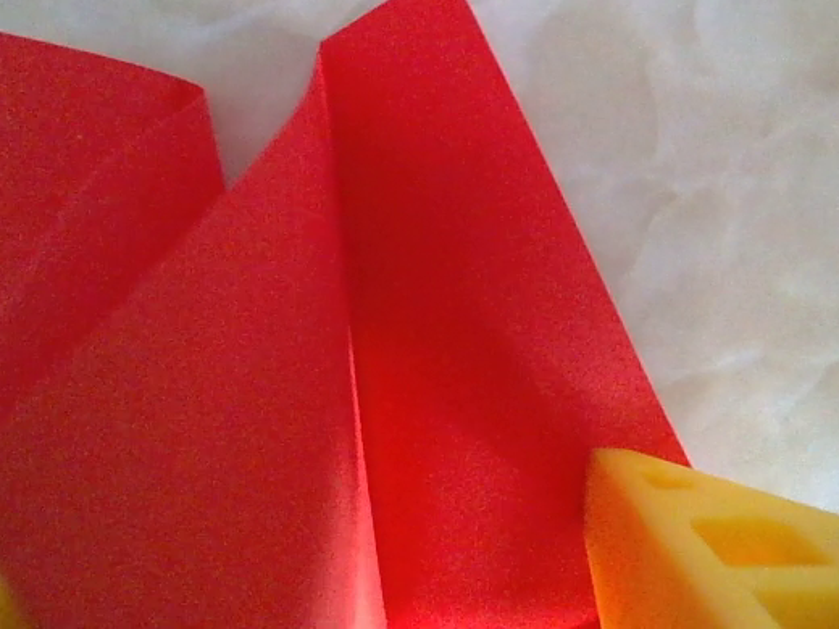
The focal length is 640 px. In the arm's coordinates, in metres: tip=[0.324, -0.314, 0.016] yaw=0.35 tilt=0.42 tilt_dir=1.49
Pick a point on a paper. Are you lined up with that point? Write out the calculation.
Paper: pixel (355, 358)
Where the gripper would land: (426, 476)
Offset right in the picture ≈ -0.011 m
Offset up in the picture ≈ 0.018 m
Picture right, in the arm's axes = (cos(yaw), sin(yaw)) = (cos(0.35), sin(0.35)) = (0.939, 0.343)
Picture up, in the arm's axes = (-sin(yaw), cos(yaw)) = (-0.343, 0.939)
Move = offset right × picture right + offset up × picture up = -0.011 × (0.939, 0.343) + 0.018 × (-0.343, 0.939) = (-0.017, 0.013) m
Goal = tip + move = (0.324, -0.314) + (-0.017, 0.013) = (0.307, -0.301) m
Distance to move = √((-0.017)² + 0.013²) = 0.021 m
Lined up (within 0.02 m)? 0.021 ≥ 0.02, so no
